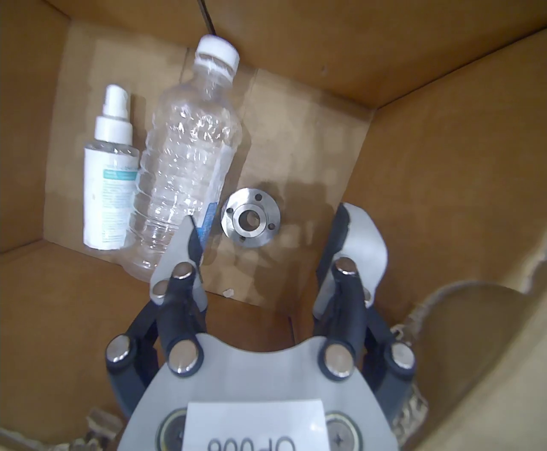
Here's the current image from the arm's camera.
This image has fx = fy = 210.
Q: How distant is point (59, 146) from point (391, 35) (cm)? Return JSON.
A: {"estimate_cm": 27.8}
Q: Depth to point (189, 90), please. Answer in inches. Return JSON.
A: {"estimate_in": 5.8}
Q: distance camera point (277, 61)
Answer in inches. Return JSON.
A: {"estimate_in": 6.0}
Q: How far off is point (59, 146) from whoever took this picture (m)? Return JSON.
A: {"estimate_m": 0.188}
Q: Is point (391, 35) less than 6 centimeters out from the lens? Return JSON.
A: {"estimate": false}
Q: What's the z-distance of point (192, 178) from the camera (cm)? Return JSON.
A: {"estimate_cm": 15.3}
